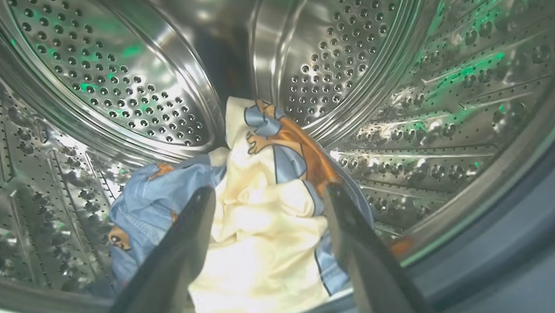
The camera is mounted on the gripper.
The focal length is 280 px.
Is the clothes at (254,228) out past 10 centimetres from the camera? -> Yes.
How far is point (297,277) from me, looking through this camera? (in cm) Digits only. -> 15.9
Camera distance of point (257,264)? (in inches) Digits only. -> 6.7
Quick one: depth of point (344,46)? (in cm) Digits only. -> 35.5
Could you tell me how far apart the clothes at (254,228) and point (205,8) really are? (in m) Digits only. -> 0.264
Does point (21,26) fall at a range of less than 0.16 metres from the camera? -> No.
